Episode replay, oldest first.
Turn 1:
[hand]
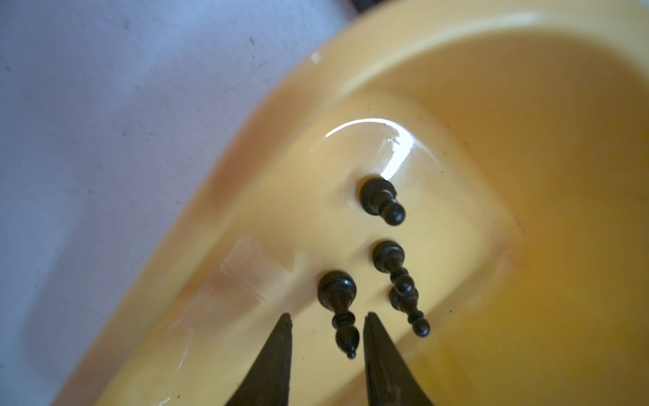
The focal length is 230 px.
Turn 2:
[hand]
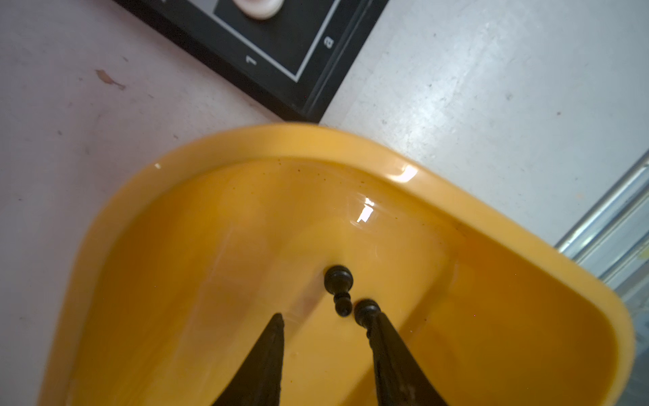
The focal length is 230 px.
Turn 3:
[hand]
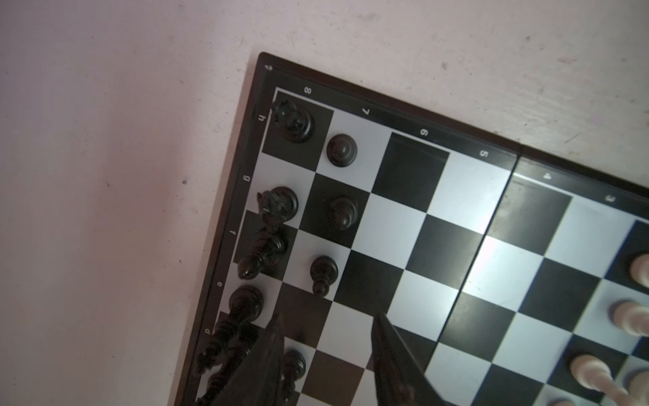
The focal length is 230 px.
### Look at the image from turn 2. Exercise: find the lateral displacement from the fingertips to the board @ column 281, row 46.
Left by 1.5 cm.

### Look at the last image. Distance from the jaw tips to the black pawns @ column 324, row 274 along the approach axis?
3.4 cm.

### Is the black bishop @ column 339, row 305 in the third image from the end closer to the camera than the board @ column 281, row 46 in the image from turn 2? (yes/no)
No.

